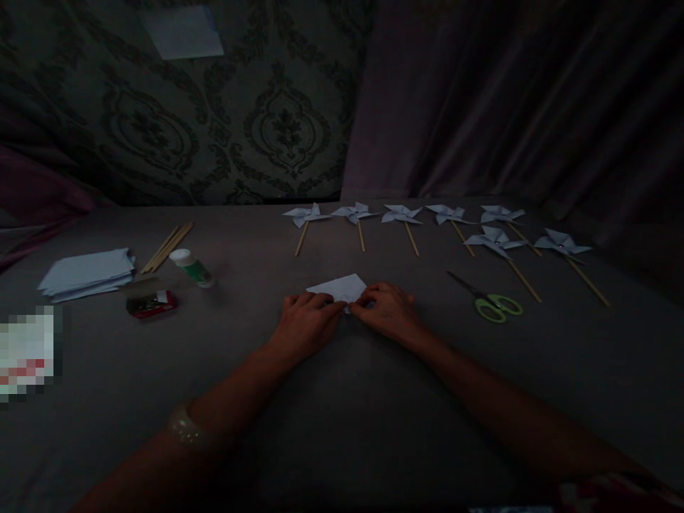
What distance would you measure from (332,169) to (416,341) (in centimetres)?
67.2

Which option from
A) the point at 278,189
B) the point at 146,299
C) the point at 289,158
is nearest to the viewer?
the point at 146,299

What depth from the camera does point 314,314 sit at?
293mm

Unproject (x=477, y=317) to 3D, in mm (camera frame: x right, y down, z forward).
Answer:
(205, 124, 356)

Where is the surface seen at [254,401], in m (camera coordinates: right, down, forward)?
(-0.094, 0.208, 0.234)

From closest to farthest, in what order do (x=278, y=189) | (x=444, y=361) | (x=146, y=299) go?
(x=444, y=361)
(x=146, y=299)
(x=278, y=189)

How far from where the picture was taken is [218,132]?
0.592 metres

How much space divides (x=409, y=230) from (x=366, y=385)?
1.393 feet

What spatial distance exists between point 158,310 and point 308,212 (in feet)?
1.348

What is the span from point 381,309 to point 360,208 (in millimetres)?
399

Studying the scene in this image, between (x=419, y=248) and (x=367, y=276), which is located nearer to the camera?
(x=367, y=276)

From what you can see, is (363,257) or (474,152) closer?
(363,257)

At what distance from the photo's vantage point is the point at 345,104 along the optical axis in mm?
560

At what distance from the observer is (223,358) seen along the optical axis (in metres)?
0.266

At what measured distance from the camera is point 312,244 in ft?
1.602

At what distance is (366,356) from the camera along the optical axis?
0.980 feet

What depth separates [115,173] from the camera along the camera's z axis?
64.9 centimetres

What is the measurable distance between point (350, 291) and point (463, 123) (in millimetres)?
563

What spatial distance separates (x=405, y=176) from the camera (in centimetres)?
65.8

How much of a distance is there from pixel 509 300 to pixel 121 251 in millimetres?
741

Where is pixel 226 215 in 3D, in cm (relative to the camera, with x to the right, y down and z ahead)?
(-30.5, -14.3, 58.9)

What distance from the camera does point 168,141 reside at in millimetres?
596

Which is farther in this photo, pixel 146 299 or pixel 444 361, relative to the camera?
pixel 146 299
